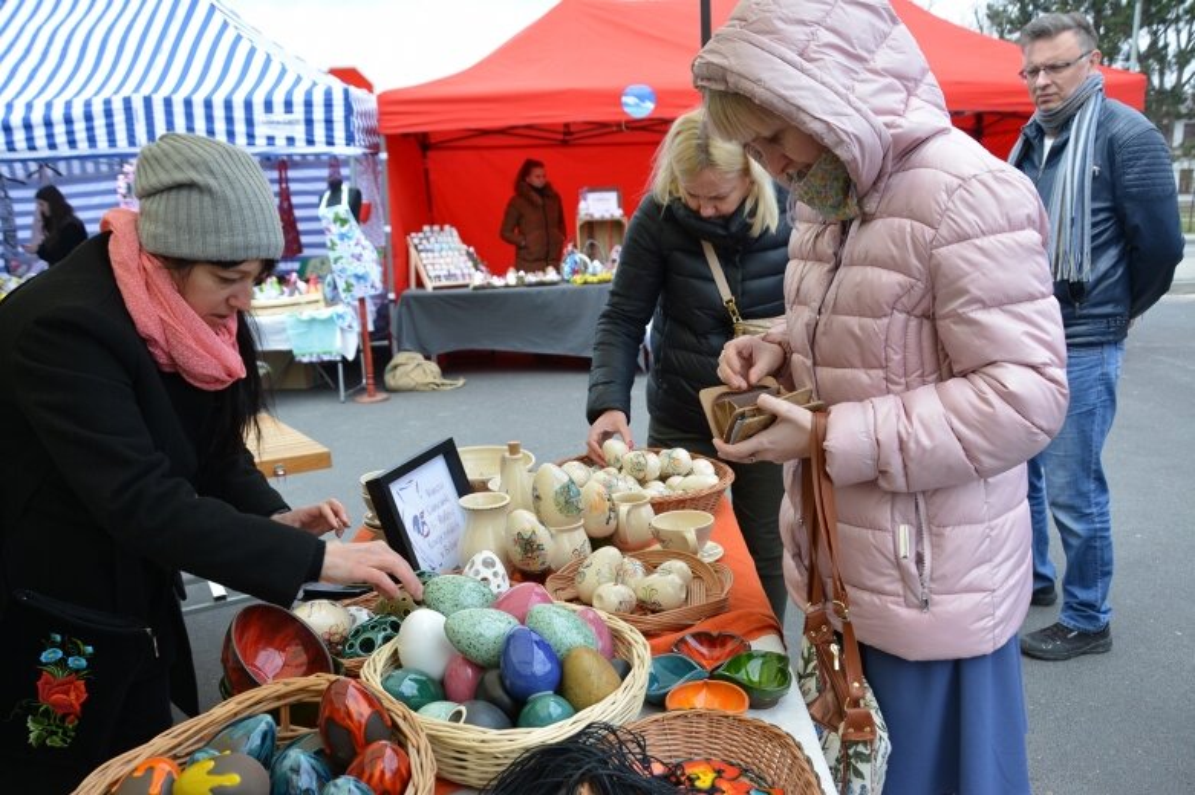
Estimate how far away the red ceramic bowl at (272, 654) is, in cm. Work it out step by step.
Edges: (220, 663), (335, 663)
Physical size: about 17.4 cm
Size in the image = 335 - 220 = 115 px
Focal length: about 900 px
Depth = focal length * physical size / size in the image = 900 * 17.4 / 115 = 136.2 cm
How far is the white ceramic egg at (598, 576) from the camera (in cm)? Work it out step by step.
Edges: (577, 592), (621, 554)
Physical size: about 10.4 cm
Size in the image = sqrt((621 - 577)^2 + (592 - 554)^2) = 58 px
Depth = focal length * physical size / size in the image = 900 * 10.4 / 58 = 161.4 cm
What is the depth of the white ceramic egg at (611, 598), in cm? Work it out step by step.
Edges: (591, 600), (637, 600)
Physical size: about 7.8 cm
Size in the image = 637 - 591 = 46 px
Depth = focal length * physical size / size in the image = 900 * 7.8 / 46 = 152.6 cm
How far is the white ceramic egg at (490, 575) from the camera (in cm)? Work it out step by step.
Edges: (468, 560), (510, 588)
Physical size: about 8.7 cm
Size in the image = sqrt((510 - 468)^2 + (588 - 560)^2) = 50 px
Depth = focal length * physical size / size in the image = 900 * 8.7 / 50 = 156.6 cm
